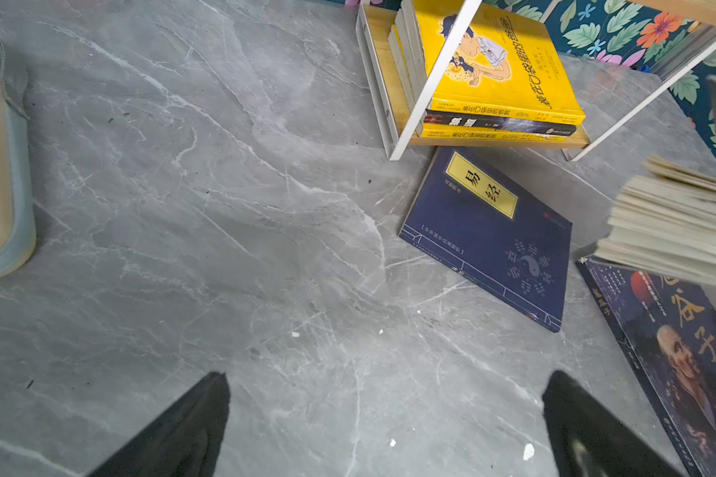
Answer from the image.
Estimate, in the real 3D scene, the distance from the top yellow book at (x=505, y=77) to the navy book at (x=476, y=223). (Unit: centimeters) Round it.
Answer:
16 centimeters
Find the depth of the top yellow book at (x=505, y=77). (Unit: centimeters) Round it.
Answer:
36 centimeters
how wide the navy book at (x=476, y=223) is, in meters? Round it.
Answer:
0.19 meters
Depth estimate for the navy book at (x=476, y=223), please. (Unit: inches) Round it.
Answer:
14 inches
